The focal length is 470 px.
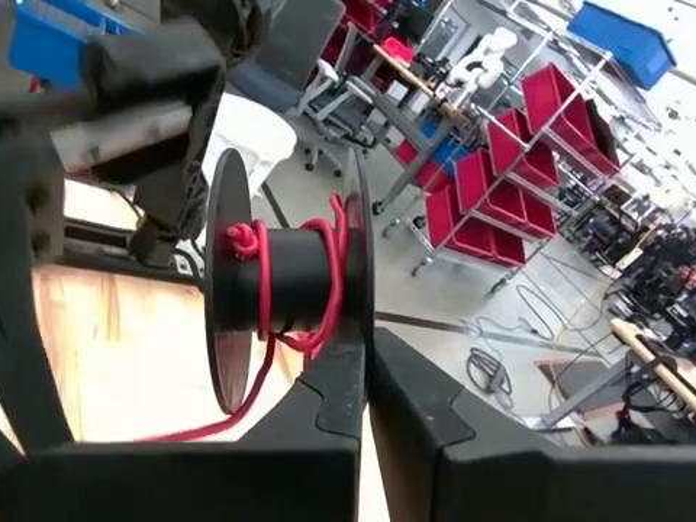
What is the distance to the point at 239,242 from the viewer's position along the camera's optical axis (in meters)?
0.12

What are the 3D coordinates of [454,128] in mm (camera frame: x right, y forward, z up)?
(785, 3533, 985)

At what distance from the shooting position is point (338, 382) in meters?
0.07

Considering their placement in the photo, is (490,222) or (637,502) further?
(490,222)

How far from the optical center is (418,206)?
3.77 meters

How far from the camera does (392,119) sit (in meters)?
3.66

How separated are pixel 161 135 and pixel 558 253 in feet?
21.17

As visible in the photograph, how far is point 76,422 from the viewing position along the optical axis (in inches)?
16.66

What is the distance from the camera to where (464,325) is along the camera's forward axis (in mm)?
3206

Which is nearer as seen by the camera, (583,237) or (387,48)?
(387,48)

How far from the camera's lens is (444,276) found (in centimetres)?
368.9

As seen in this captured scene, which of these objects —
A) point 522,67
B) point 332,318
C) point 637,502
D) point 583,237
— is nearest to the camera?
point 637,502

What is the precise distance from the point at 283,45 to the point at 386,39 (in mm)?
1634

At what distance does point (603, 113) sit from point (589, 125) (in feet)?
0.65

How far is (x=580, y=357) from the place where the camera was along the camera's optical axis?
12.164ft

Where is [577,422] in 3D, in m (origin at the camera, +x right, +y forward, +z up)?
(1.447, 3.025, -1.023)

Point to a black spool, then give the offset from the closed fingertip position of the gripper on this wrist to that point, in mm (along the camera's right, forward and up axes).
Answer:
(277, 276), offset (-23, 15, 15)

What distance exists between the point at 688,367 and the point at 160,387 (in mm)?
2559
